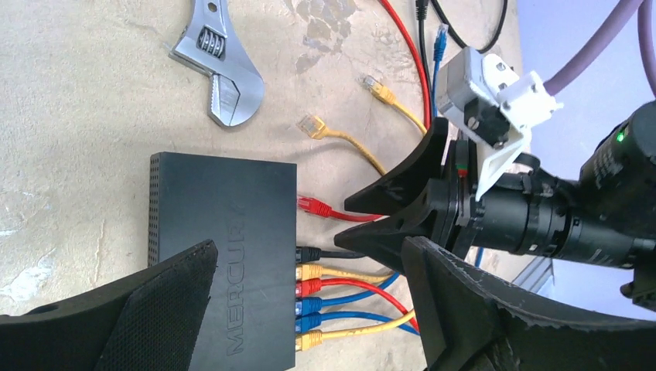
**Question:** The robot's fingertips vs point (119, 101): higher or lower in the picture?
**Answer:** lower

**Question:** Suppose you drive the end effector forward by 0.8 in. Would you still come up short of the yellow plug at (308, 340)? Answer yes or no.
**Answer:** no

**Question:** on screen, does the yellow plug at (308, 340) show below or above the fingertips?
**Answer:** below

